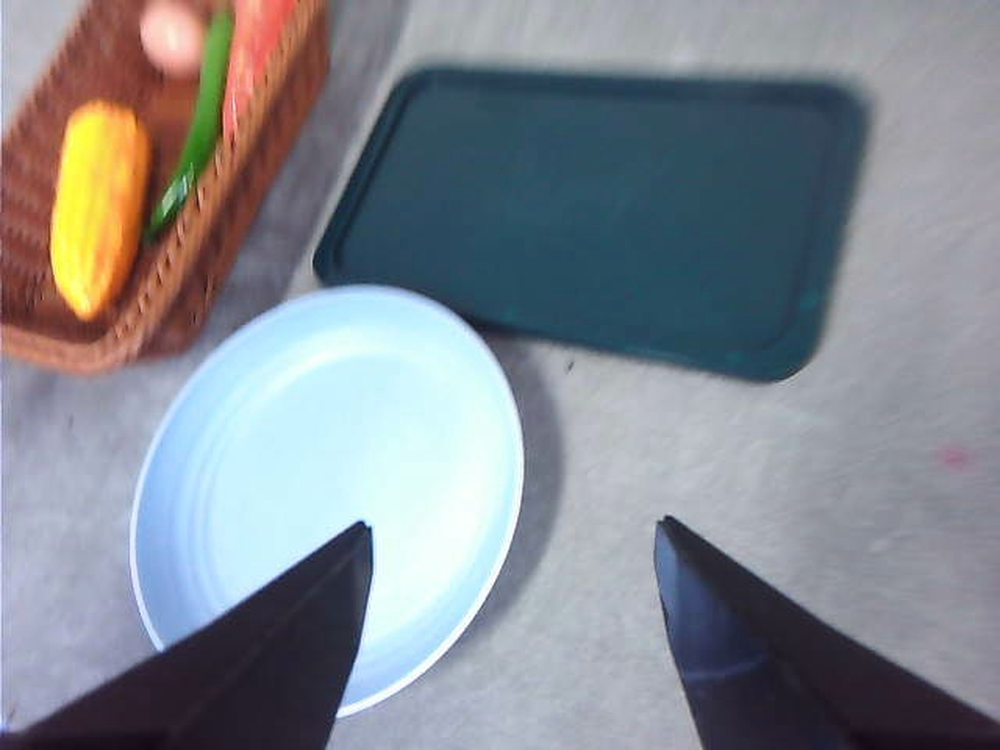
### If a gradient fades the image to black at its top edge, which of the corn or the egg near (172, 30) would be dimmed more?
the egg

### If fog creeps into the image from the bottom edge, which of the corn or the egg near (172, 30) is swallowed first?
the corn

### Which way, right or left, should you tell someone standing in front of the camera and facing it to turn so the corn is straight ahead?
right

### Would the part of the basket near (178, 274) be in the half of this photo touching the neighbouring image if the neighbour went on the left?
yes

